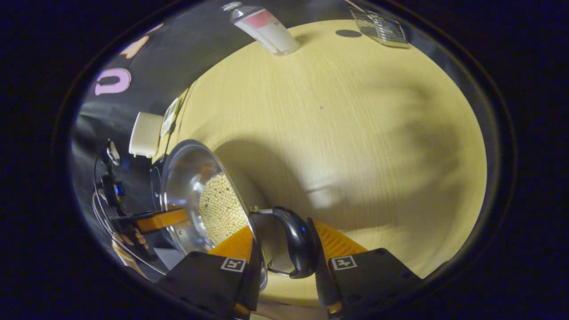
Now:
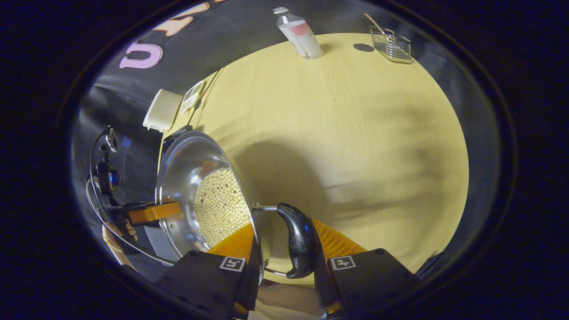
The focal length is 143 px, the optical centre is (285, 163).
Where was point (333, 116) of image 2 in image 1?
[322, 130]
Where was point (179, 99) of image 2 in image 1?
[160, 120]
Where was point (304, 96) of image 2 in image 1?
[279, 104]
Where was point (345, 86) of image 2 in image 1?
[333, 83]
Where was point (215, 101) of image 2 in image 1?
[189, 121]
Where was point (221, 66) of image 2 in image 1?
[193, 80]
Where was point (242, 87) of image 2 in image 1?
[211, 102]
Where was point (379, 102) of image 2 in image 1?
[385, 101]
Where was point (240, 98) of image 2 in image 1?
[210, 116]
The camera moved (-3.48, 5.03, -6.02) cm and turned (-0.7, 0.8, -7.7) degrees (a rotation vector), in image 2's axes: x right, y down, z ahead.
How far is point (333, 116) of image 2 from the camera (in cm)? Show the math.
Match in image 1: (322, 130)
Lens distortion: too large to triangulate
Depth: about 22.1 cm
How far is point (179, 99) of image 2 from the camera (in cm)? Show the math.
Match in image 1: (160, 120)
Lens distortion: too large to triangulate
Depth: about 53.8 cm
